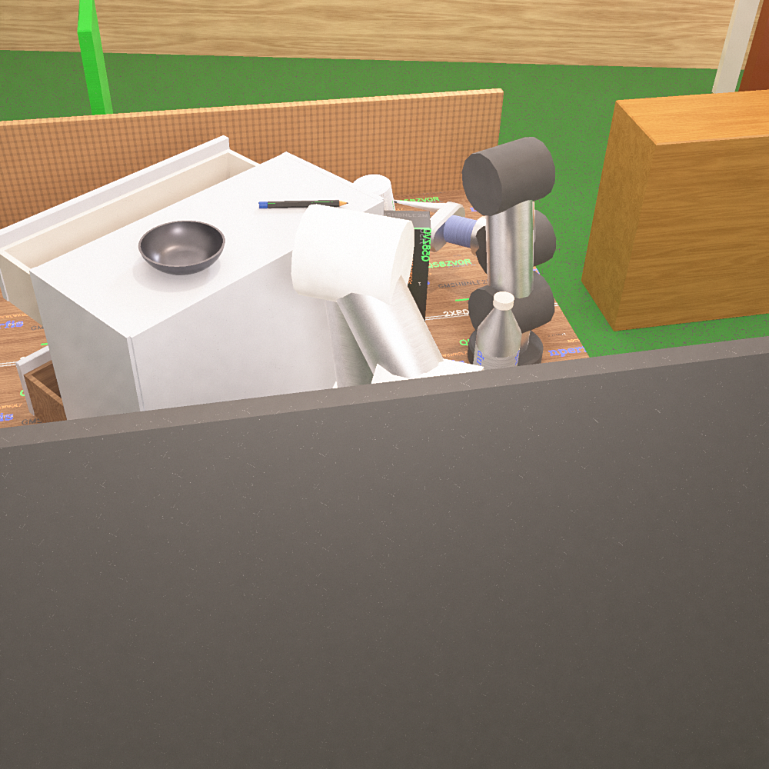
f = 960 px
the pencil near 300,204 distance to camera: 1.34 metres
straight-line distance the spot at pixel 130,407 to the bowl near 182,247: 0.22 metres
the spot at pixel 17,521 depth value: 0.70 metres
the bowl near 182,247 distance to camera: 1.25 metres
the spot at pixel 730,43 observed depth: 4.14 metres
